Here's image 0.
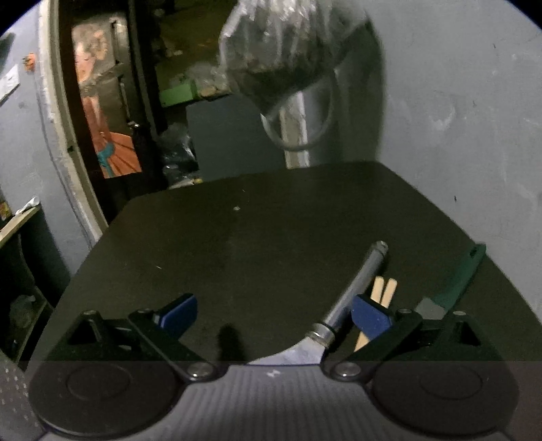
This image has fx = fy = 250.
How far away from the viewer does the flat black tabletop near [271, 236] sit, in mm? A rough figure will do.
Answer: 260
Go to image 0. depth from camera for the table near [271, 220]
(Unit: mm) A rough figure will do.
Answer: 286
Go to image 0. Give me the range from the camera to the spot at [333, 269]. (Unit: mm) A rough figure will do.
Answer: 208
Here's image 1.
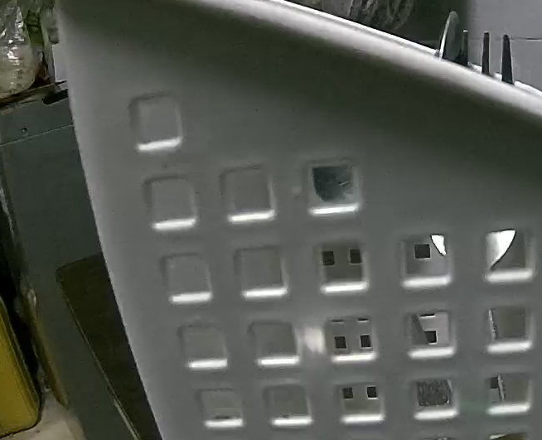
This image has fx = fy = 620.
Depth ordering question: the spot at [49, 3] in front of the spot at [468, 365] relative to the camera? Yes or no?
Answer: No.
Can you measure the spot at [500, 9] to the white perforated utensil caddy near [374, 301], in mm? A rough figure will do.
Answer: 600
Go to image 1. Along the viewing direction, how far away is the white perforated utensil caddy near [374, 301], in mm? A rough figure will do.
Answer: 76
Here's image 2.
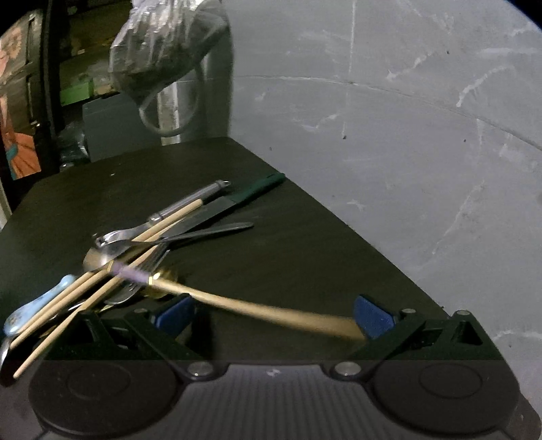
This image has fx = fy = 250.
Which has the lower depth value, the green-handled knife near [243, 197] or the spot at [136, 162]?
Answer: green-handled knife near [243, 197]
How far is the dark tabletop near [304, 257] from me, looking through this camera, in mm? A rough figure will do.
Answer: 210
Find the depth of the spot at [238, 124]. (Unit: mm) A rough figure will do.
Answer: 468
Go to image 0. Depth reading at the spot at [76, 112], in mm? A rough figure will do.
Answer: 563
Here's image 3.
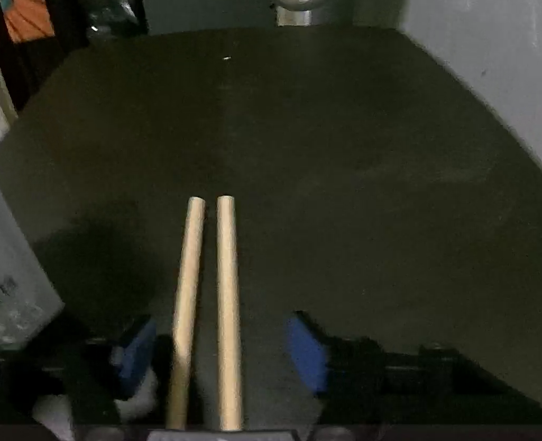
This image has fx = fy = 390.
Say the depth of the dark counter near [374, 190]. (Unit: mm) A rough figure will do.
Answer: 244
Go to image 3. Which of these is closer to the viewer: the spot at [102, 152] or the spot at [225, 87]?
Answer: spot at [102, 152]
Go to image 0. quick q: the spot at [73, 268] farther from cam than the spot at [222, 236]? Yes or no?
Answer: Yes.
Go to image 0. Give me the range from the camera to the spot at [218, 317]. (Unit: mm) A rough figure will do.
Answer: 182
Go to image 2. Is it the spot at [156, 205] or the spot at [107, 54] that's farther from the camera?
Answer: spot at [107, 54]
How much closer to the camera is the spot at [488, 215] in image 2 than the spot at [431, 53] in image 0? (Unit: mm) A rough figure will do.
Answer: 73
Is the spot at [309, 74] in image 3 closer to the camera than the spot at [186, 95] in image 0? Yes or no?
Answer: Yes.
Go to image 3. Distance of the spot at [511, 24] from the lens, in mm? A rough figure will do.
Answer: 273
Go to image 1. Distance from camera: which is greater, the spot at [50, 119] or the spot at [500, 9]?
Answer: spot at [50, 119]
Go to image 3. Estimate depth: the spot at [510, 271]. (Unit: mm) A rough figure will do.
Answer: 194
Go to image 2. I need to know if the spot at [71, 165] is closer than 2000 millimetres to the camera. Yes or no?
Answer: Yes.
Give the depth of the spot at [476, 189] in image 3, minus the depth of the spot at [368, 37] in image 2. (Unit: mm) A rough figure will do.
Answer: 92
